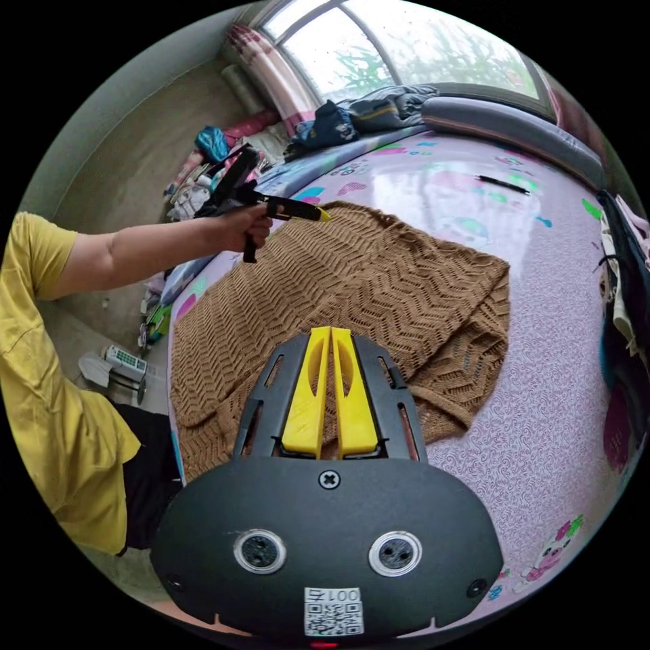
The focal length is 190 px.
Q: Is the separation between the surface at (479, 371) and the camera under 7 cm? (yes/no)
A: no
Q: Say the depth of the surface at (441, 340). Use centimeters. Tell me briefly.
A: Along the camera's viewing axis, the surface at (441, 340) is 17 cm out.
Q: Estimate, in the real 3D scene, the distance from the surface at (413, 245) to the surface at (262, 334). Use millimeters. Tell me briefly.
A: Straight-line distance, the surface at (413, 245) to the surface at (262, 334): 264 mm.
